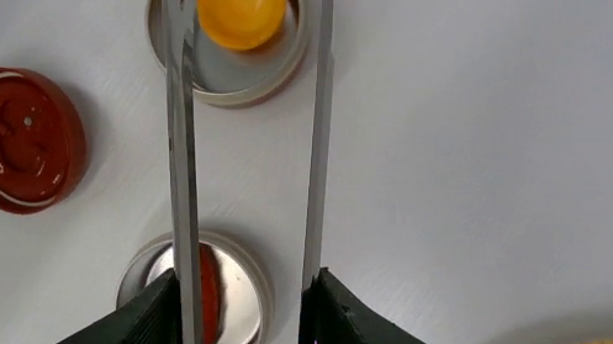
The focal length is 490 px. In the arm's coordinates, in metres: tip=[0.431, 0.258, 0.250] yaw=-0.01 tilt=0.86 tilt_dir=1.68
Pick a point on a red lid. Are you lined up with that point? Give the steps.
Red lid: pixel (17, 136)
Spot straight below the gripper: (286, 228)
Offset right in the picture: about -0.216 m
Offset up in the picture: about 0.072 m
Picture right, in the arm's axes = (cos(yaw), sin(yaw)) = (cos(-0.01), sin(-0.01)) = (1.000, -0.010)
Picture up, in the arm's axes = (-sin(yaw), cos(yaw)) = (0.010, 1.000)
Move = offset right * picture right + offset up * picture up = -0.216 * (1.000, -0.010) + 0.072 * (0.010, 1.000) = (-0.215, 0.074) m
Goal = tip + move = (0.431, 0.258) + (-0.215, 0.074) = (0.216, 0.332) m
Length of the move = sqrt((-0.215)^2 + 0.074^2) = 0.227 m
Lined up (within 0.02 m)? 0.227 >= 0.02, so no
